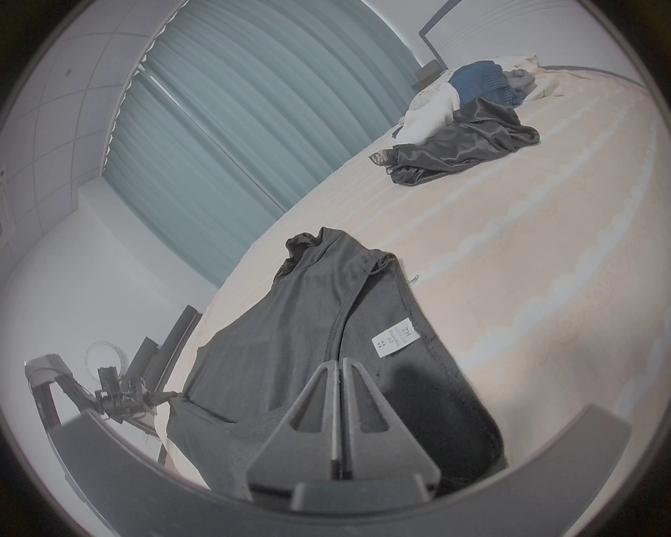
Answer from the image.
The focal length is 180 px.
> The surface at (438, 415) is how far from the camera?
7.0 centimeters, roughly.
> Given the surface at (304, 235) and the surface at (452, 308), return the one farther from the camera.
Looks like the surface at (304, 235).
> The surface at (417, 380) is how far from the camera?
9.1 centimeters from the camera.
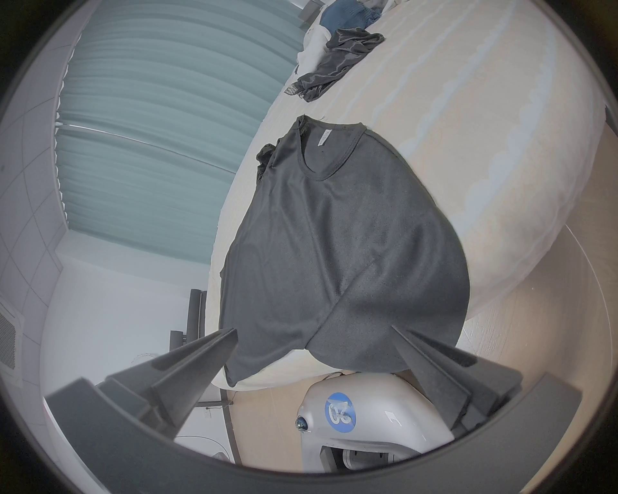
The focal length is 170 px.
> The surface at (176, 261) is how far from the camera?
213.9 centimeters, roughly.
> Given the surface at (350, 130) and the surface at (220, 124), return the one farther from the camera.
Looks like the surface at (220, 124).
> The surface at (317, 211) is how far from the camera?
20.2 centimeters from the camera.
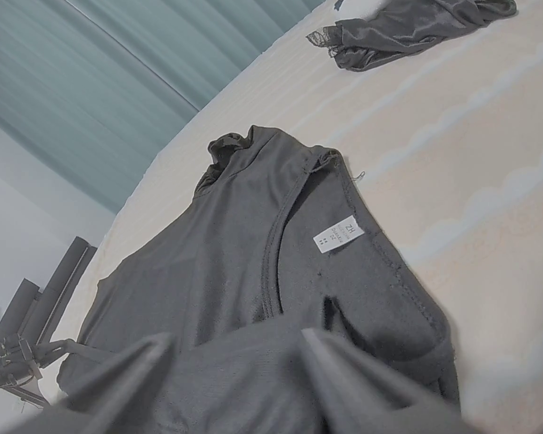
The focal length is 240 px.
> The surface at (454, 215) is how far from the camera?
12.3 centimeters, roughly.
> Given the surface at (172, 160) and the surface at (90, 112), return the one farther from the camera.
Looks like the surface at (90, 112).
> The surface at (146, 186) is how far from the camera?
96.7 centimeters from the camera.
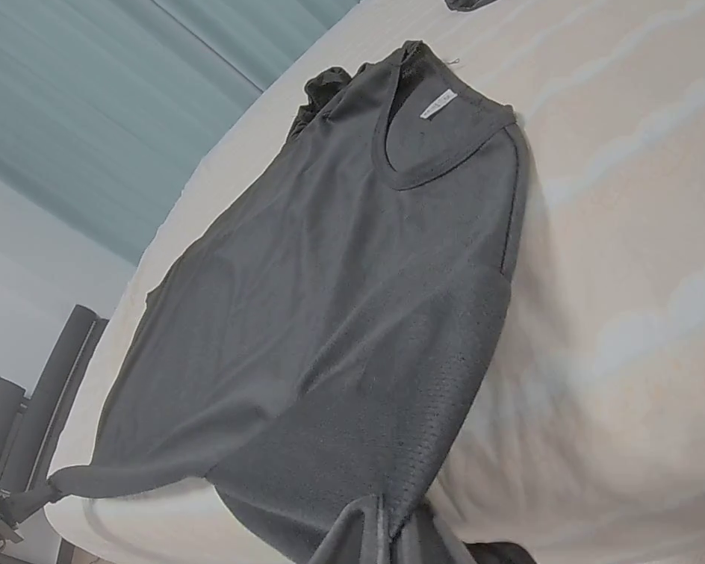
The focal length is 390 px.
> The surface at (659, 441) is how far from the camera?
9.4 centimeters, roughly.
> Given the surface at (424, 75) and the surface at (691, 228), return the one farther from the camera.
Looks like the surface at (424, 75).
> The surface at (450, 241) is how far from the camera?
18.1 centimeters from the camera.
